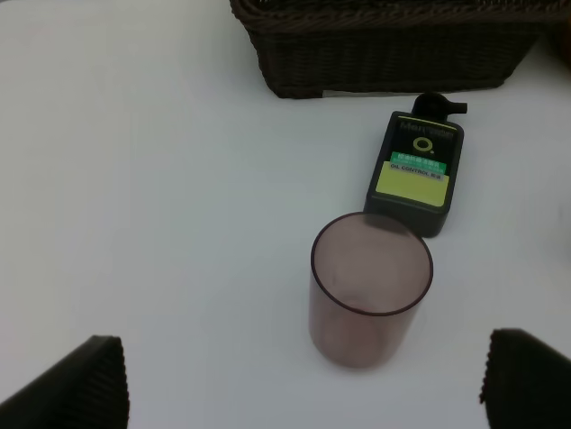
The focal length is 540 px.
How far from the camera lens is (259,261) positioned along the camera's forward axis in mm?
428

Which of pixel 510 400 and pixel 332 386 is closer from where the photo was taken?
pixel 510 400

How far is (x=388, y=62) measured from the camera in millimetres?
501

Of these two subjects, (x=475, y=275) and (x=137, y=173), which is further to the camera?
(x=137, y=173)

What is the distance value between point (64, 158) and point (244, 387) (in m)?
0.264

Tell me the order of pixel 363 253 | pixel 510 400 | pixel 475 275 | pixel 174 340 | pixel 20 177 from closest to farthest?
pixel 510 400 < pixel 363 253 < pixel 174 340 < pixel 475 275 < pixel 20 177

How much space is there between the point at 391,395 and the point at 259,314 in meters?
0.107

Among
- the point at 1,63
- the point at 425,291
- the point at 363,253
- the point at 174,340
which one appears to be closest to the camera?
the point at 425,291

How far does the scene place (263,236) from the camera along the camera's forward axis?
44.1cm

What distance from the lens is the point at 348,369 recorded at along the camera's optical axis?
377mm

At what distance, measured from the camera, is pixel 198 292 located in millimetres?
411

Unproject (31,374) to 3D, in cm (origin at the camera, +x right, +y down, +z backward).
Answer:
(-17.1, 10.8, -37.3)

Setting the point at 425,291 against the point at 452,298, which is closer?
the point at 425,291

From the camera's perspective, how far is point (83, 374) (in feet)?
0.329

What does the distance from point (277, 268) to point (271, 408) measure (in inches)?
4.21

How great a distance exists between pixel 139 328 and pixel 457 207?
273mm

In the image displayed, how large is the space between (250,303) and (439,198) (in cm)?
16.4

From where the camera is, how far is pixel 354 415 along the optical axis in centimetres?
35.9

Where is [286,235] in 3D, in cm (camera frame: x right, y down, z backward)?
(0.1, 1.7, -44.2)

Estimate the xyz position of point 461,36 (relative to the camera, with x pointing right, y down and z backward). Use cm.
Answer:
(15.2, -15.4, -47.7)

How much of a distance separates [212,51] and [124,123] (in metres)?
0.129

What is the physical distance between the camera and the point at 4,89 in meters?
0.538

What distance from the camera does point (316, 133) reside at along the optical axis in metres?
0.511
